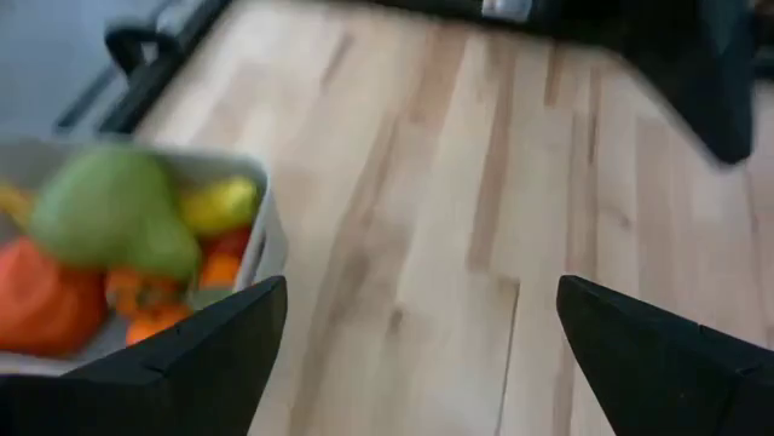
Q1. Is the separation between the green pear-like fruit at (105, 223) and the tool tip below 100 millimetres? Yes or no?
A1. No

